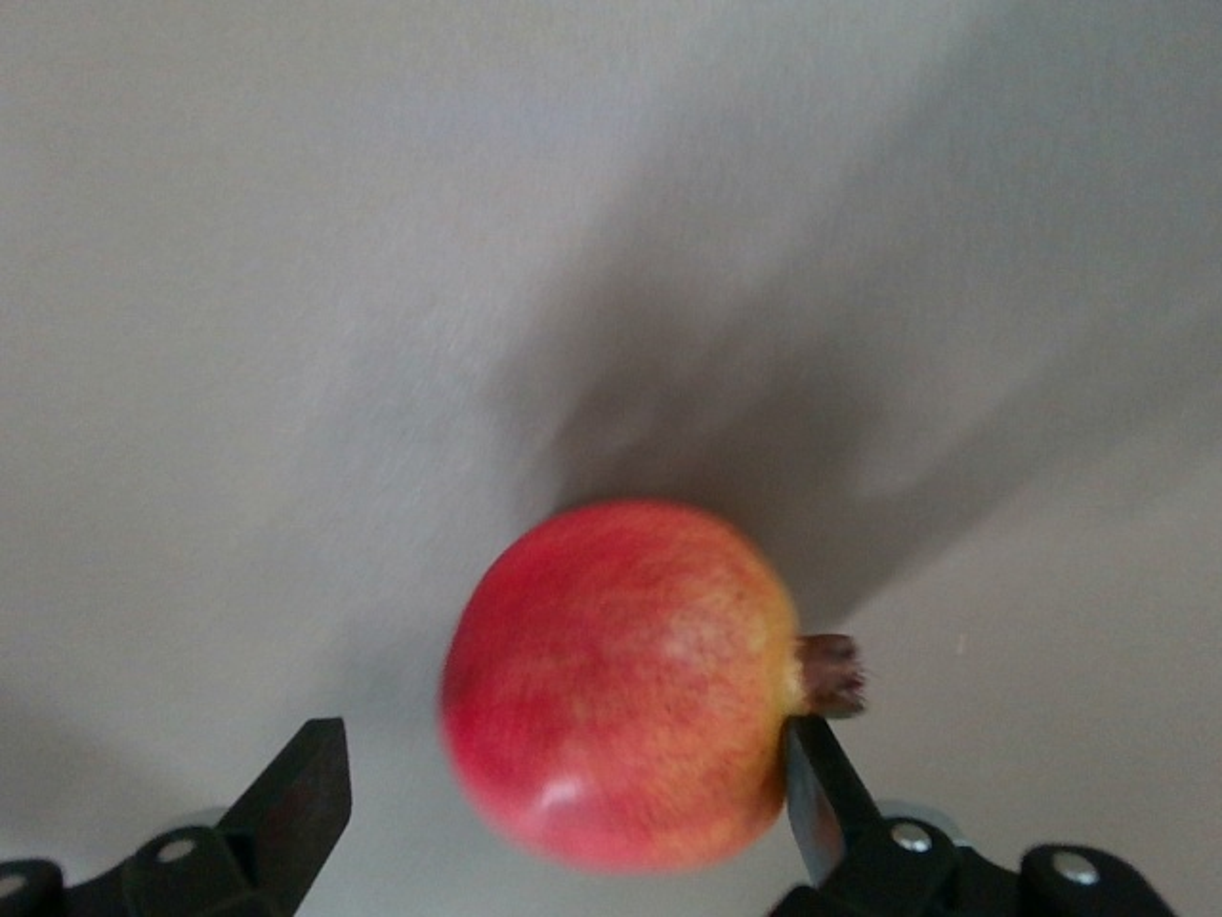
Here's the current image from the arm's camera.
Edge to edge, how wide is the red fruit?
roughly 0.073 metres
